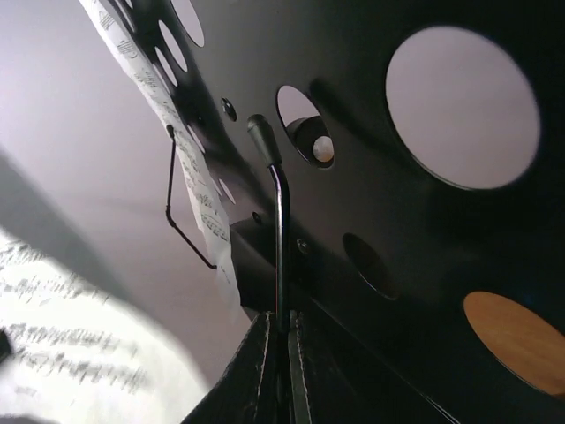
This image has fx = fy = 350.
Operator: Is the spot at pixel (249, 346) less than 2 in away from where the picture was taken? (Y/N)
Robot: N
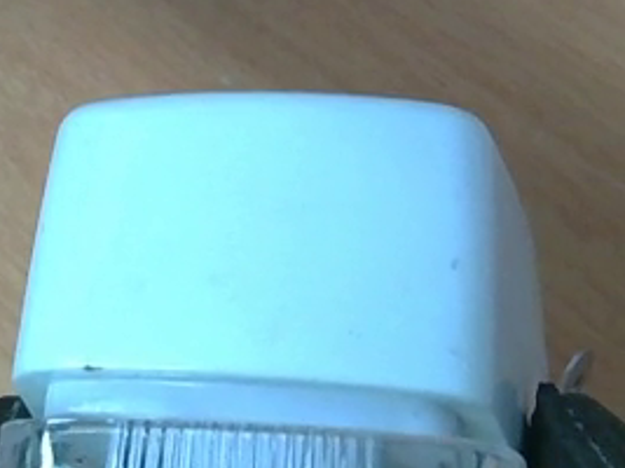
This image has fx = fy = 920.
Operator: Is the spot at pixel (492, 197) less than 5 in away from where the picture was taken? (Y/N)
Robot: Y
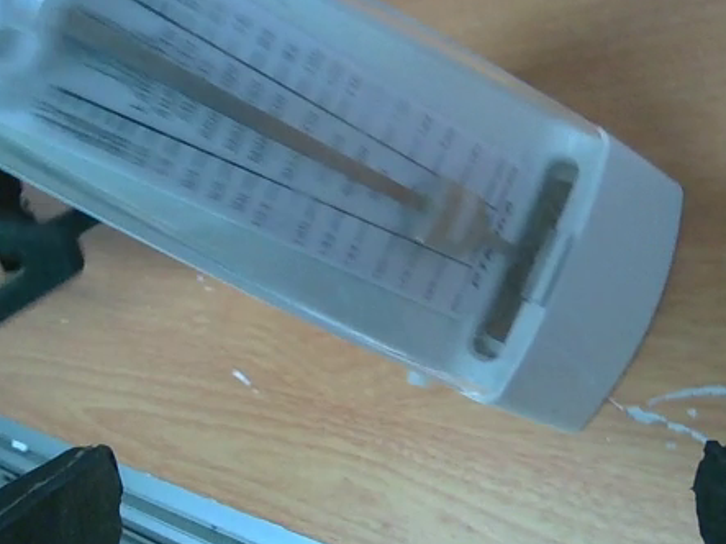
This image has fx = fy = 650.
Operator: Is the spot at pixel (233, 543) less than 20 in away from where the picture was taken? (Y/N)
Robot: Y
